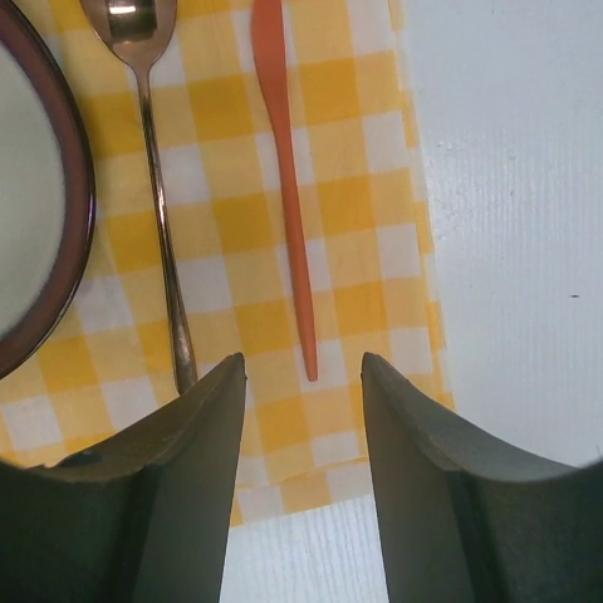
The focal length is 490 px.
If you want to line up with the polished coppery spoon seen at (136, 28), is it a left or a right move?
The polished coppery spoon seen at (136, 28)? left.

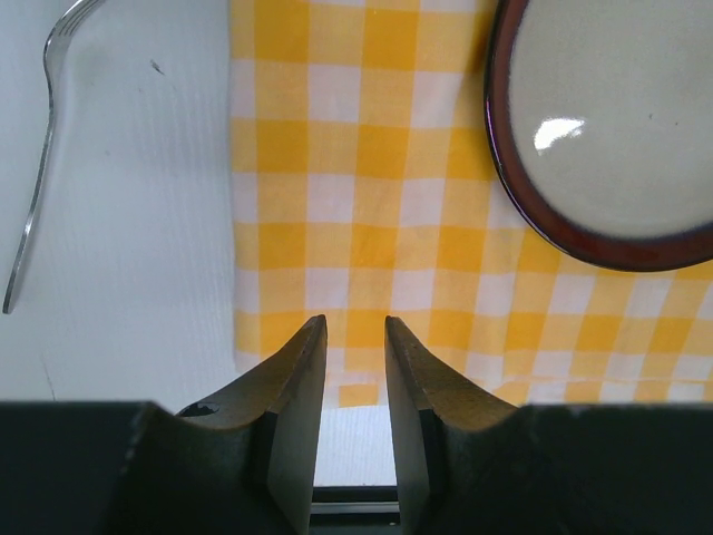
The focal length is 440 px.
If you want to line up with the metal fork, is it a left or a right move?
The metal fork? left.

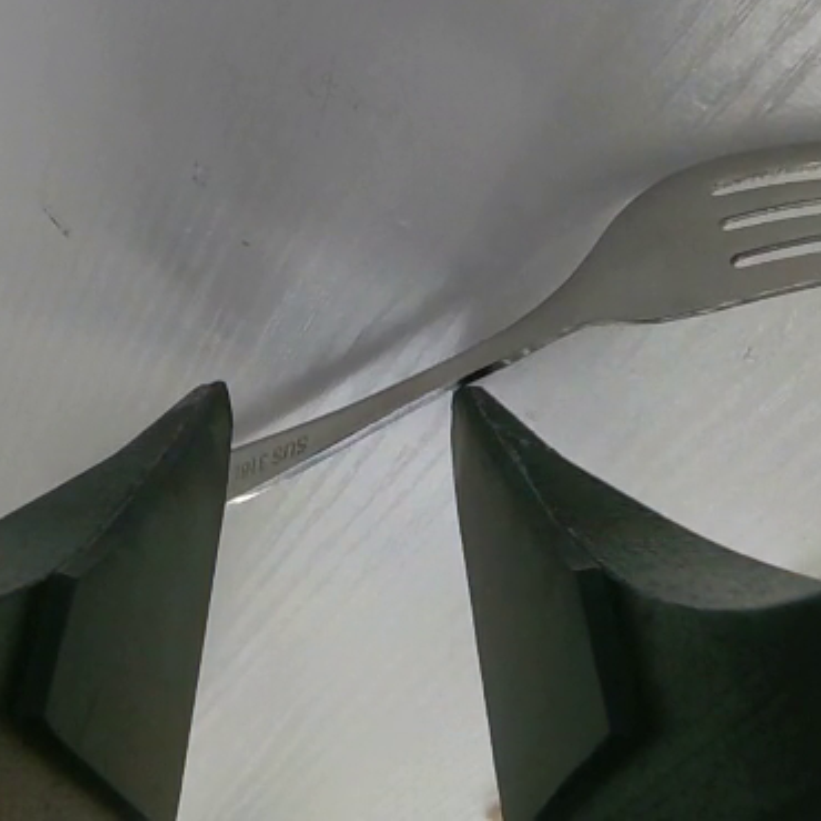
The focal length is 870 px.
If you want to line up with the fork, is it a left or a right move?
The fork? right.

